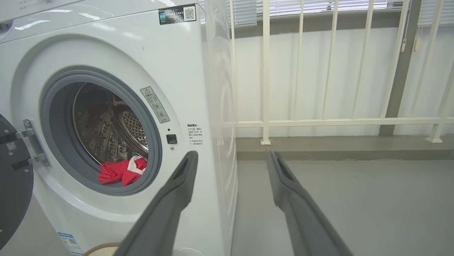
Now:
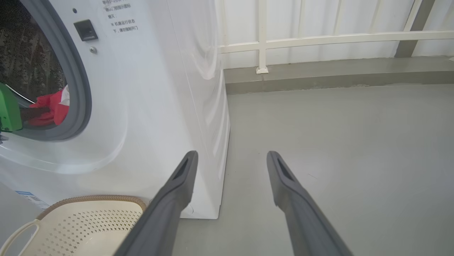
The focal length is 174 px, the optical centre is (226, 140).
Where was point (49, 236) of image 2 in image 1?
out of view
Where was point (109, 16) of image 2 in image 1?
[190, 137]
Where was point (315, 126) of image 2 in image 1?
[311, 193]
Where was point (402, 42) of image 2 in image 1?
[382, 125]
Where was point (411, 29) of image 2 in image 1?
[386, 116]
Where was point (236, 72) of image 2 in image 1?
[243, 142]
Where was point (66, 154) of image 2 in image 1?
[121, 206]
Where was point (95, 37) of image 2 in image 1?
[175, 142]
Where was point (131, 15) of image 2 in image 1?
[201, 138]
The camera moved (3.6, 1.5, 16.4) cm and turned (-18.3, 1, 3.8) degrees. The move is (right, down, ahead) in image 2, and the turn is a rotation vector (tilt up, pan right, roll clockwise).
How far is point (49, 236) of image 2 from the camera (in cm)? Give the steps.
Same point in image 1: out of view, so can't triangulate
Depth ≈ 39.2 cm
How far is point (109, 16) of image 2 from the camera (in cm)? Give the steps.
Same point in image 1: (190, 137)
Lens distortion: small
Corrected for the turn = (190, 137) rotated by (18.3, -1, -3.8) degrees = (183, 82)
Shift in x = 183 - 109 = 74 px
Pixels from centre = 183 - 226 = -43 px
Depth = (focal length · move right - pixels from centre · move ahead) / shift = (174 · 3.6 - (-43) · 16.4) / 74 = (626.4 - (-705.2)) / 74 = 1331.6 / 74 = 18.0 cm
